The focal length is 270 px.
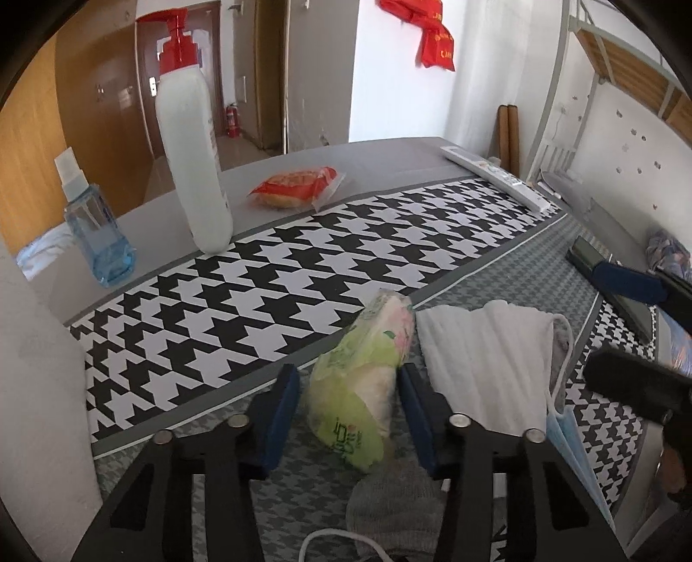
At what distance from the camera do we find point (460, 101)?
3.946ft

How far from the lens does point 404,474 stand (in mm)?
94

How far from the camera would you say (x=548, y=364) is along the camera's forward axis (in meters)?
0.119

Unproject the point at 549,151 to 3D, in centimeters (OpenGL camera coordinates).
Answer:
(110.9, 82.2, -97.0)

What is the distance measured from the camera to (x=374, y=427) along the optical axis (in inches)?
3.45

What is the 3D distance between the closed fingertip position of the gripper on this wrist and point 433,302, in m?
0.077

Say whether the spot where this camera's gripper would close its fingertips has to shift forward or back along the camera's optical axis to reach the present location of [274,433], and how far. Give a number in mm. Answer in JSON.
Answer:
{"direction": "back", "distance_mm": 56}

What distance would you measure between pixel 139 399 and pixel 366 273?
171 millimetres

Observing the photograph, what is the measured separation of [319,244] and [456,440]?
167 millimetres

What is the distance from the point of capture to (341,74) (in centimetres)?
90.3

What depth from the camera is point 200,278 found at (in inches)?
6.81

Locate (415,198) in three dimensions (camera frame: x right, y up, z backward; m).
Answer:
(0.071, 0.108, -0.260)

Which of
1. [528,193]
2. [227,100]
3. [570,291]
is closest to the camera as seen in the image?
[570,291]

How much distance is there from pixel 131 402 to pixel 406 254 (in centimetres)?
21.8

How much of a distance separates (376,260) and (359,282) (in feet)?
0.084

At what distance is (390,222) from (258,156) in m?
2.440

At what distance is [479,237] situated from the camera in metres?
0.223

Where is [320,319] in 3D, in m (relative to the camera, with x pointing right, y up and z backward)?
(-0.016, -0.011, -0.158)

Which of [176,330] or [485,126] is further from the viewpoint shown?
[485,126]

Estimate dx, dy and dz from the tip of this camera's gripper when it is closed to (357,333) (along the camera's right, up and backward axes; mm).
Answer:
(5, 20, 11)

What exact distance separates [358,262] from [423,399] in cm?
12.3

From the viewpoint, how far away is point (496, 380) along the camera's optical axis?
11.6 cm

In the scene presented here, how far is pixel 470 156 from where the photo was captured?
13.37 inches

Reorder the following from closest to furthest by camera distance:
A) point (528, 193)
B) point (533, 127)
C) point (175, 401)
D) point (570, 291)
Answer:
point (175, 401), point (570, 291), point (528, 193), point (533, 127)

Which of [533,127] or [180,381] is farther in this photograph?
[533,127]

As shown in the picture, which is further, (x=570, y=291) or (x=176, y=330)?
(x=570, y=291)

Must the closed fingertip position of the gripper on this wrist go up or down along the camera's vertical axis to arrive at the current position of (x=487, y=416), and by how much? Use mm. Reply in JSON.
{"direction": "down", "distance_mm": 20}
